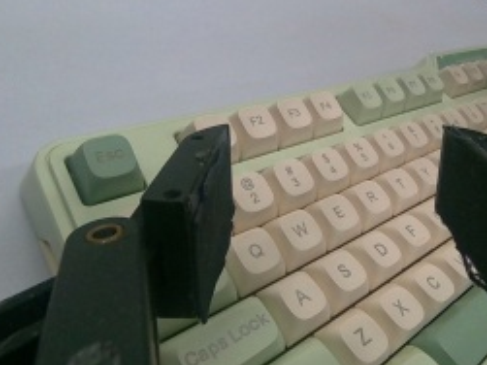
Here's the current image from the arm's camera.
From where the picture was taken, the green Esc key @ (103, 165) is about 13cm away.
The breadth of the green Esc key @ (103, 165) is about 2cm.
